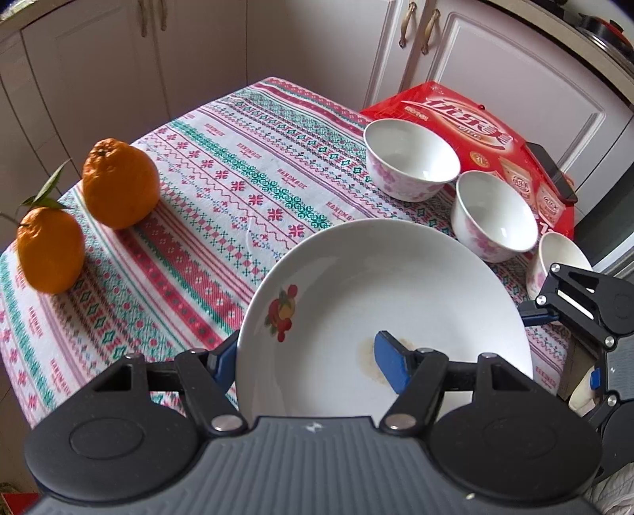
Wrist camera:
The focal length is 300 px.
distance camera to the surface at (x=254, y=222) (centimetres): 27.9
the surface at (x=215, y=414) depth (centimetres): 6.3
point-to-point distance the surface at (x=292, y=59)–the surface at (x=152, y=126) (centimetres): 53.3
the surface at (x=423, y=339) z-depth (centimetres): 16.4
